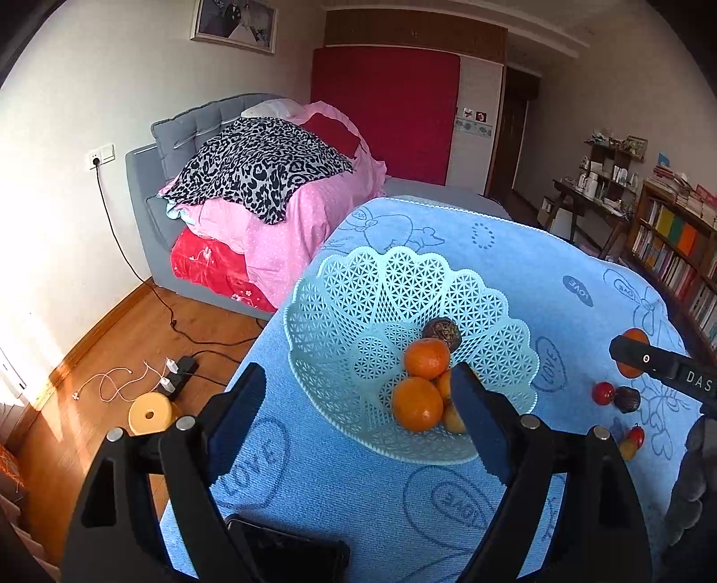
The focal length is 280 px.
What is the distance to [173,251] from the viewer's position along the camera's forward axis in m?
1.240

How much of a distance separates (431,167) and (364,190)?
1.985 m

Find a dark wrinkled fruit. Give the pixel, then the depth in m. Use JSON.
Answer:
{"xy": [442, 332], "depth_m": 0.249}

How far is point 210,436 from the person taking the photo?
0.209 ft

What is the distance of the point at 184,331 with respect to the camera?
1.208 m

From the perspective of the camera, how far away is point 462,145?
2.962 metres

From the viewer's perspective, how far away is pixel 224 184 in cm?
103.9

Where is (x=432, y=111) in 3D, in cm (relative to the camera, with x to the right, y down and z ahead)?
(91.6, -216.6, 267.4)

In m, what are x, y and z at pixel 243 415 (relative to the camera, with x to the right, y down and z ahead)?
(-0.040, 0.043, 0.085)

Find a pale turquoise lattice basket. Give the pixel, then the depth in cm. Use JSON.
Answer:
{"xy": [341, 287], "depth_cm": 26.7}

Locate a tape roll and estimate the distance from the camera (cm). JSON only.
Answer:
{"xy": [150, 413], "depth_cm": 70.4}

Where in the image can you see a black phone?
[287,552]

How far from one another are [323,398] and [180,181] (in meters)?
1.486

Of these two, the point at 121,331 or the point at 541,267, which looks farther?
the point at 121,331

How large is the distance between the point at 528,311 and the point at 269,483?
1.159 ft

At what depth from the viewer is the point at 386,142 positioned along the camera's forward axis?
2.992 m

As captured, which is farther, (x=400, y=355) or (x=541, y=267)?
(x=541, y=267)

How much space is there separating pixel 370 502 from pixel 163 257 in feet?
5.373

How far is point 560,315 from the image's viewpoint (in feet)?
1.041

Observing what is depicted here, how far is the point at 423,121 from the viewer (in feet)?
9.081

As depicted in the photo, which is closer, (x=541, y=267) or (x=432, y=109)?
(x=541, y=267)
